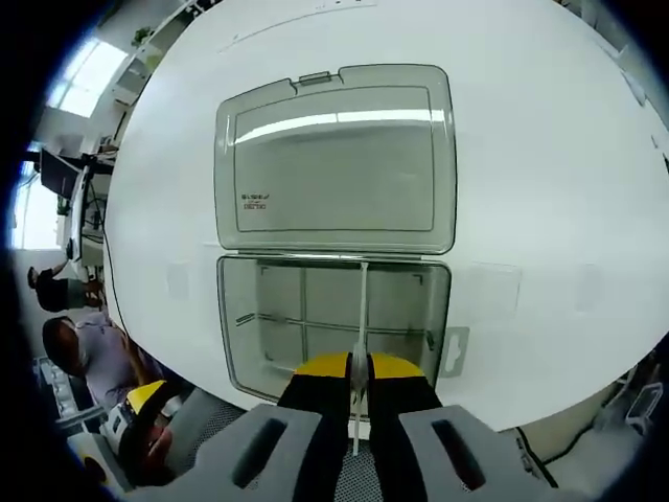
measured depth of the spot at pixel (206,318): 210 millimeters
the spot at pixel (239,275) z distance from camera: 166 millimeters
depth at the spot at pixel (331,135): 124 millimeters
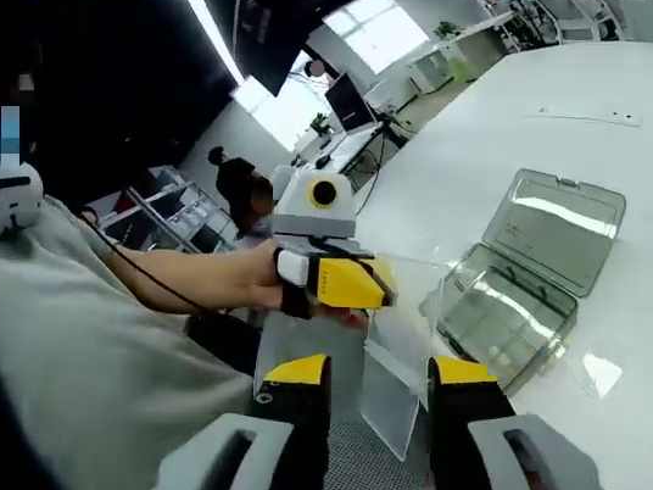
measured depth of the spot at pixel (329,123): 2784 millimeters
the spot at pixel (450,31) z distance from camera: 2691 millimeters
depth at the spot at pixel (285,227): 231 millimeters
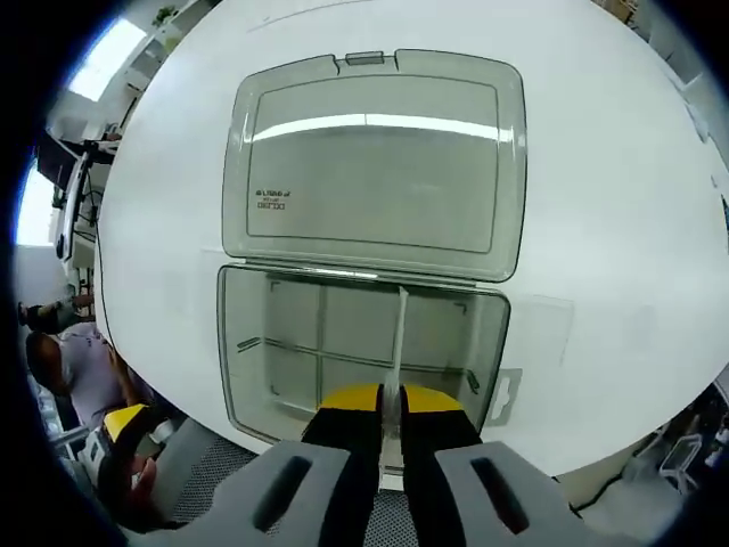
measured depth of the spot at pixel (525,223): 146 millimeters
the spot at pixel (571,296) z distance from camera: 141 millimeters
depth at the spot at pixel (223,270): 122 millimeters
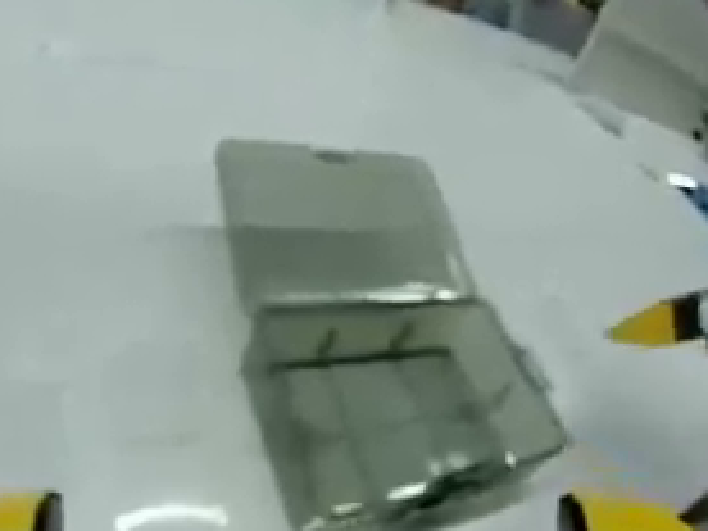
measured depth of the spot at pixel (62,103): 426 millimeters
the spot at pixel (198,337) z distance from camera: 309 millimeters
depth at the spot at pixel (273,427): 284 millimeters
